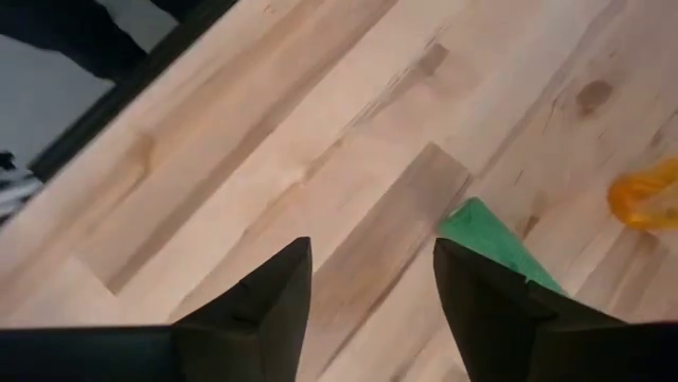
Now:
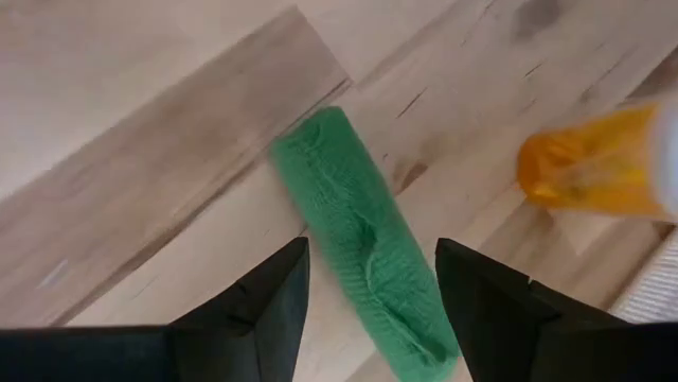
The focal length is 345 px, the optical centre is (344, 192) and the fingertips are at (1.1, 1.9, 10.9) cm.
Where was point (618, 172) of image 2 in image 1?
out of view
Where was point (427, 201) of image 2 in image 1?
[546, 241]
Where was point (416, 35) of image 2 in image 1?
[509, 134]
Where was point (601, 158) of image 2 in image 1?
[673, 186]
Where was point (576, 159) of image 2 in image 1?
[657, 190]
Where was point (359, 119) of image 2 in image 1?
[486, 197]
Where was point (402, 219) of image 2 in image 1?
[531, 255]
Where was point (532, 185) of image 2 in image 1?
[626, 215]
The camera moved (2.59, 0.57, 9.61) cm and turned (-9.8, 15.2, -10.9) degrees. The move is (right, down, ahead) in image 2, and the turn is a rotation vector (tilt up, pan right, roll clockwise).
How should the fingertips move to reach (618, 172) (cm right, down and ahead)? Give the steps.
Same point in image 1: out of view, so can't triangulate
Depth ≈ 11.6 cm
Right of the camera = (x − centre x) × depth / focal length = (618 − 344) × 11.6 / 345 = 9.2 cm
Down from the camera = (y − centre y) × depth / focal length = (172 − 192) × 11.6 / 345 = -0.7 cm
Offset = (right, down, depth) − fingertips = (9.2, -0.7, 11.6) − (1.1, 1.9, 10.9) = (8.1, -2.6, 0.7) cm
Between the fingers? no
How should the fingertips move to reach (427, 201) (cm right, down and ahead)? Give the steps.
Same point in image 1: (546, 241)
Lens distortion: small
Without the rotation = (546, 241) rotated by (9.8, -15.2, 10.9) degrees = (430, 205)
Disparity in y = 205 − 201 = 4 px, too small to triangulate
Depth ≈ 15.1 cm
Right of the camera = (x − centre x) × depth / focal length = (427 − 344) × 15.1 / 345 = 3.6 cm
Down from the camera = (y − centre y) × depth / focal length = (201 − 192) × 15.1 / 345 = 0.4 cm
Offset = (right, down, depth) − fingertips = (3.6, 0.4, 15.1) − (1.1, 1.9, 10.9) = (2.5, -1.5, 4.2) cm
Between the fingers? no
